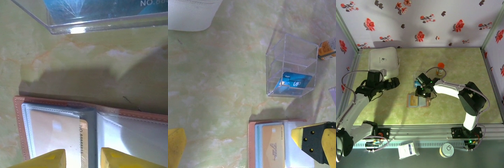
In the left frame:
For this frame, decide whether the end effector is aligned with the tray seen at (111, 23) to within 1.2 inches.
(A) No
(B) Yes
A
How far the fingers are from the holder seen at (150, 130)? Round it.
2 inches
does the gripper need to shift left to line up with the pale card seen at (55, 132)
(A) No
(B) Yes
B
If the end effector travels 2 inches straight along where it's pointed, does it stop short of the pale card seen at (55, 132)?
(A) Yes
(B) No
B
